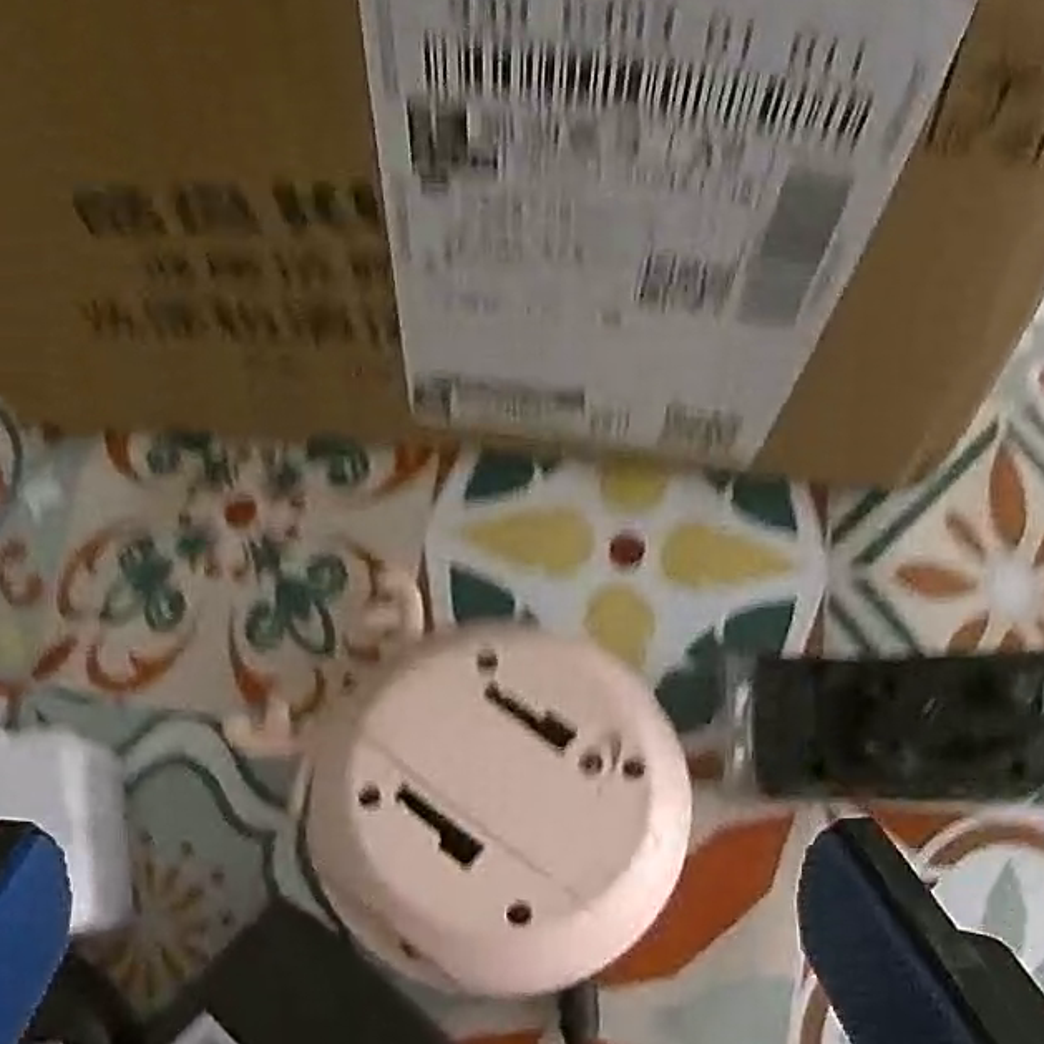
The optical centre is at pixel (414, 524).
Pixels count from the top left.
<question>Report x, y, z in m for the pink round gadget, relative to the camera, with axes x right, y down, z forward.</question>
<answer>[0.012, 0.047, 0.175]</answer>
